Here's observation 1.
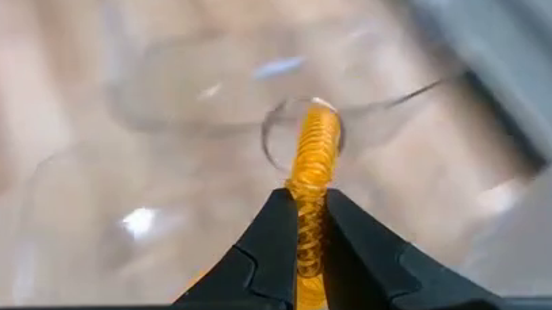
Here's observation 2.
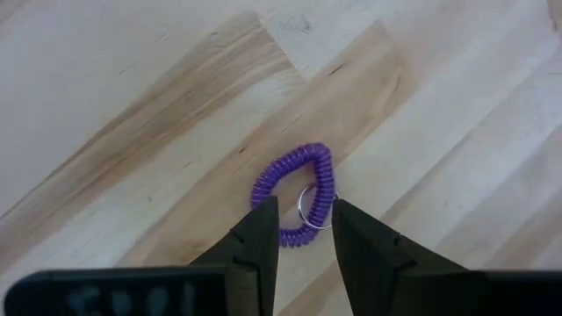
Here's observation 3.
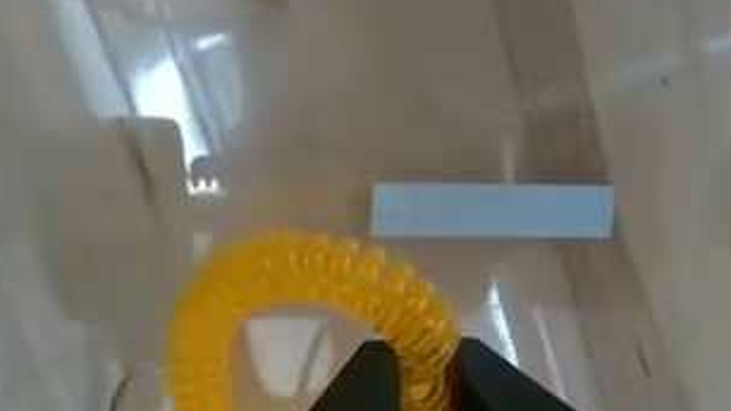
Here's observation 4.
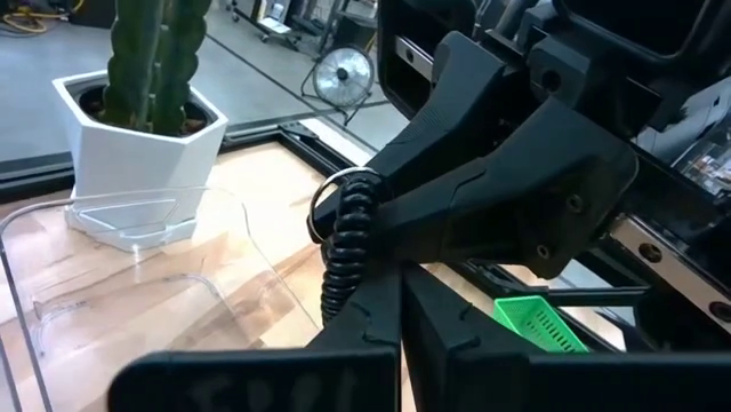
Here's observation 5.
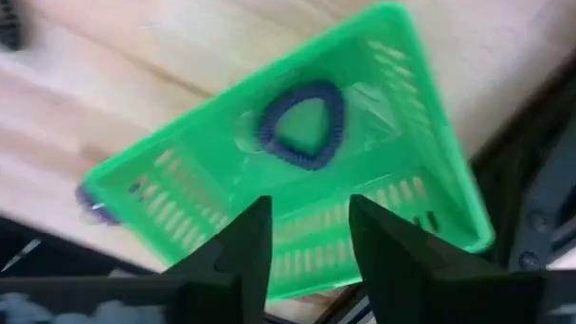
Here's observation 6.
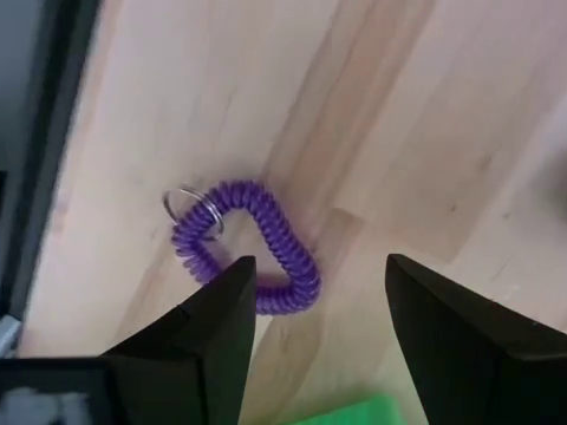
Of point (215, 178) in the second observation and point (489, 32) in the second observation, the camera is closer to point (215, 178) in the second observation.
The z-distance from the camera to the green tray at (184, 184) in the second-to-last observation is 0.19 meters.
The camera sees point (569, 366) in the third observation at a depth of 0.14 meters.
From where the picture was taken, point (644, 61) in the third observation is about 0.13 meters away.
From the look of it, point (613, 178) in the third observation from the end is 0.09 meters from the camera.
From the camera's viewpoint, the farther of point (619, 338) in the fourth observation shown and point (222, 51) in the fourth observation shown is point (222, 51) in the fourth observation shown.
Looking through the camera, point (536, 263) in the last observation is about 0.12 meters away.
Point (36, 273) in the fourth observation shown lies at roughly 0.32 meters from the camera.
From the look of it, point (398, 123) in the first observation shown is 0.41 meters from the camera.
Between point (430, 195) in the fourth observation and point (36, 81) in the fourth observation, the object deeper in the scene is point (36, 81) in the fourth observation.
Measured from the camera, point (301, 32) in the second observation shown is 0.13 meters away.
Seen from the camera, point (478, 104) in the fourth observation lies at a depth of 0.11 meters.
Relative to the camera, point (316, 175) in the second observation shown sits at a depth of 0.14 meters.
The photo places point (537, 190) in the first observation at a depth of 0.28 meters.
